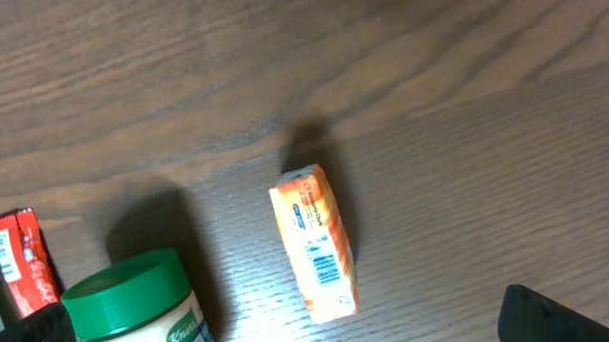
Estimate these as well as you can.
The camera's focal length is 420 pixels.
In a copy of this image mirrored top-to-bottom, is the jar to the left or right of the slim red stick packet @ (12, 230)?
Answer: right
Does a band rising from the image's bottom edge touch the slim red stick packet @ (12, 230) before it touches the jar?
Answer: no
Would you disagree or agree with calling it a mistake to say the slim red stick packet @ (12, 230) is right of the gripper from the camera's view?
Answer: agree
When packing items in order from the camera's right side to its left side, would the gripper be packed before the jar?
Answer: yes
